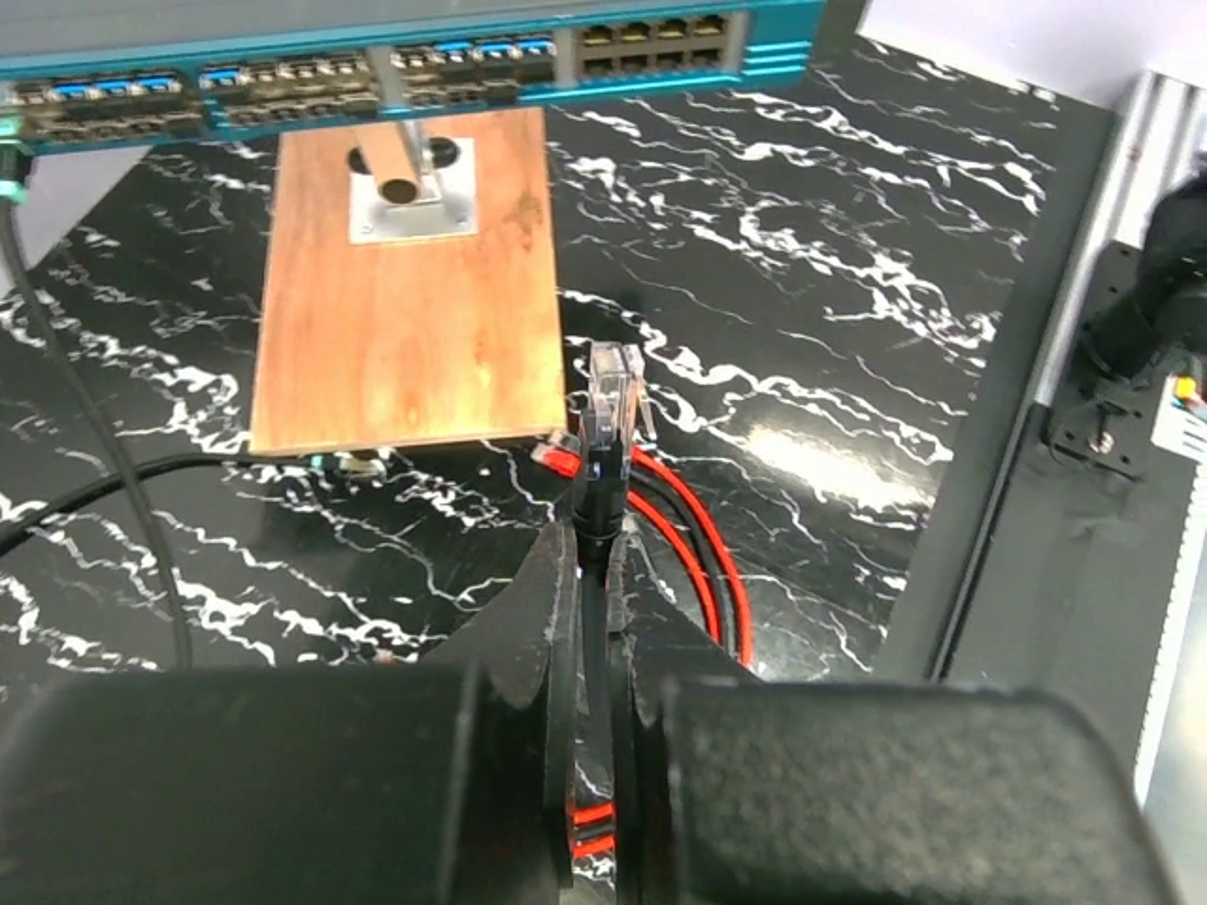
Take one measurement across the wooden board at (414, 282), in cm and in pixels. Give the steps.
Real span ~ 22.0 cm
Edge pixels: (265, 294), (553, 271)
Span in pixels = sqrt((553 - 265)**2 + (294 - 271)**2) = 289 px
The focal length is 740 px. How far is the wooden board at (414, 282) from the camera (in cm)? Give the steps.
Distance = focal length * real span / span in pixels = 740 * 22.0 / 289 = 56.3 cm
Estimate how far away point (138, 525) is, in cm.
50.3
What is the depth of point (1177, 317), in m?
0.449
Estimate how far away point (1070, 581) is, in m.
0.488
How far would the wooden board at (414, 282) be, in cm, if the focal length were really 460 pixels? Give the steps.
Distance = focal length * real span / span in pixels = 460 * 22.0 / 289 = 35.0 cm
